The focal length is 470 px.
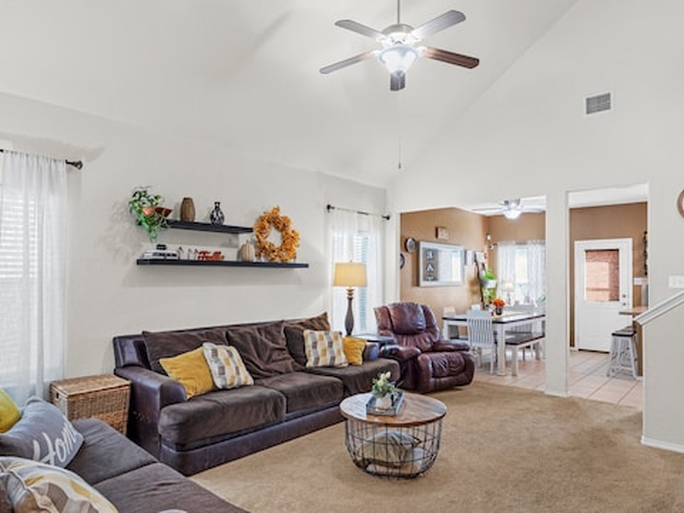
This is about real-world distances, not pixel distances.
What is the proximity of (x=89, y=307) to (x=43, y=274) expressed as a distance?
1.44 feet

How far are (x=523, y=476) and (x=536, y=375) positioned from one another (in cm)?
344

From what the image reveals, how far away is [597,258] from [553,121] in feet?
13.2

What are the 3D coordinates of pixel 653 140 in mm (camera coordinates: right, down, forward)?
(3095, -1155, 4676)

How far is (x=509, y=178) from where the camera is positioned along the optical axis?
571cm

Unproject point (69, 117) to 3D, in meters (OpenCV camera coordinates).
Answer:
(-2.15, -1.10, 3.71)

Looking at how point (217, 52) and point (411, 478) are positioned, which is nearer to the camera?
point (411, 478)

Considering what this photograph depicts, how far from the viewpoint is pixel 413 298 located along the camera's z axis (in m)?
7.27

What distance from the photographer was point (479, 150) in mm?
5957

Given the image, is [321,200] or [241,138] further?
[321,200]

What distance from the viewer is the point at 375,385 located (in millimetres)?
3313

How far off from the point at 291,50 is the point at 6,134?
231 cm

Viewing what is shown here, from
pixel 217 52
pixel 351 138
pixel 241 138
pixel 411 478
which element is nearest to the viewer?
pixel 411 478

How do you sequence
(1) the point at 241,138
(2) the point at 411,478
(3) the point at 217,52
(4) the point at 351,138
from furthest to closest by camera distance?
(4) the point at 351,138 > (1) the point at 241,138 > (3) the point at 217,52 > (2) the point at 411,478

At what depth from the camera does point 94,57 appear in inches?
135

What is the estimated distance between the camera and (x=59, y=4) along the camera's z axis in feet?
9.92

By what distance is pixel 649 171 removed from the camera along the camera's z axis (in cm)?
470

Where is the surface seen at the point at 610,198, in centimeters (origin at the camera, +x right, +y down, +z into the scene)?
(437, -94, 766)

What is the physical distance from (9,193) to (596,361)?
7.91 meters

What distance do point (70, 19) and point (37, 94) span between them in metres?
0.70

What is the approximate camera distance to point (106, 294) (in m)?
3.89

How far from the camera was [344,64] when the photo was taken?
3400 mm

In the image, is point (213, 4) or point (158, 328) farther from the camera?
point (158, 328)
